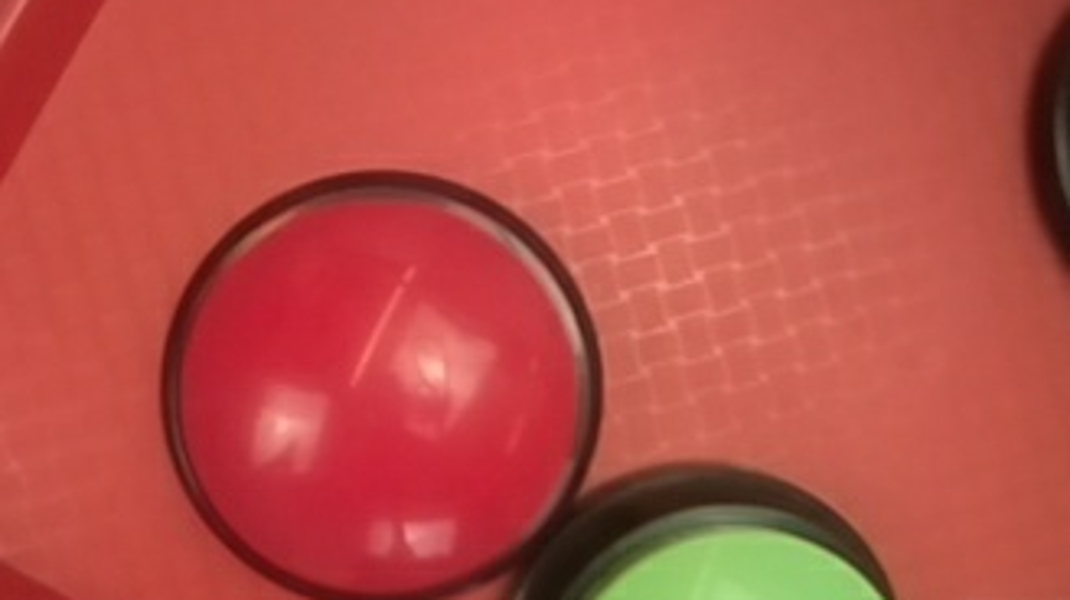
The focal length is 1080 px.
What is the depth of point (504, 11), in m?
0.221
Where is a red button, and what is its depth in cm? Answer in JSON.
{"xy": [383, 389], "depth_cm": 18.7}
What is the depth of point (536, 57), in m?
0.222
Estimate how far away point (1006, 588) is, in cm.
23.8
